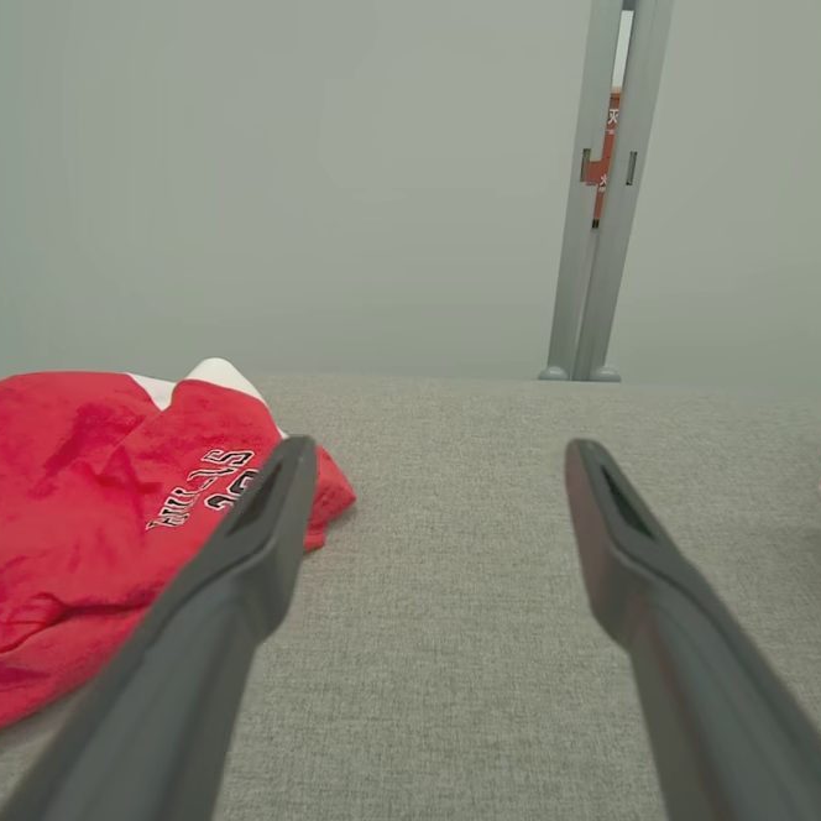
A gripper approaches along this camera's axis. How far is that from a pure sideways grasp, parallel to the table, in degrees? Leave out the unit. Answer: 31
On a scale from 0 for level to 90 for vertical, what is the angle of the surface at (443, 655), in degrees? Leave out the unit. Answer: 0
